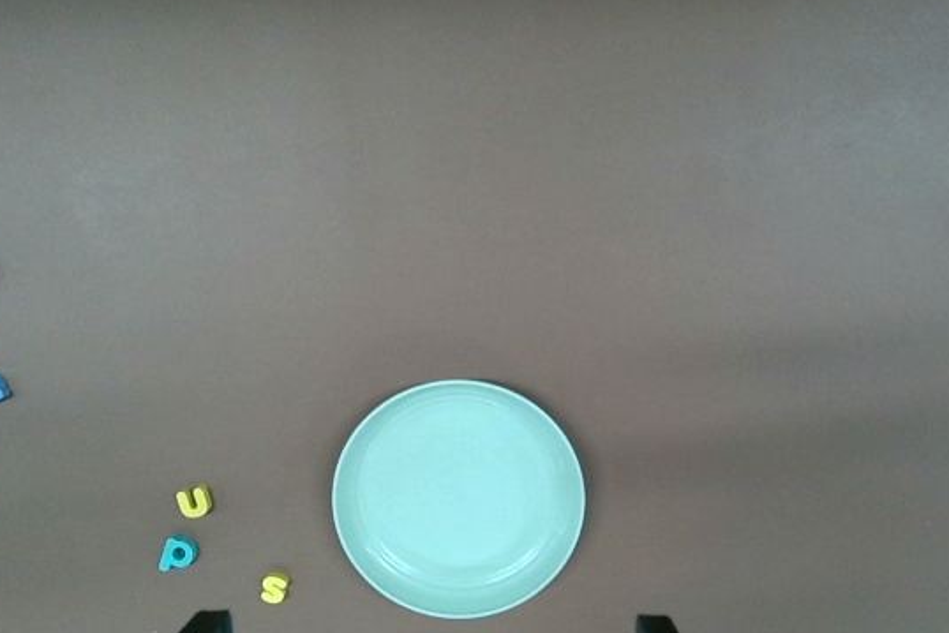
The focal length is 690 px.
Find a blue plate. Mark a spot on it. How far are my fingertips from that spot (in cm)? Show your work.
Where the fingertips would meet: at (441, 630), depth ≈ 16.4 cm
Blue plate: at (459, 480), depth ≈ 55.2 cm
Forward = object depth - fingertip depth = 55.2 - 16.4 = 38.8 cm
Right of the fingertips ≈ -1.1 cm
Down from the fingertips ≈ 2.0 cm
Distance = √(forward² + right² + down²) = √(38.8² + (-1.1)² + 2.0²) = 38.9 cm
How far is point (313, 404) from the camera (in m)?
0.545
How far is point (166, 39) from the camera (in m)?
0.491
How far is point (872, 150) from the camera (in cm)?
50.3
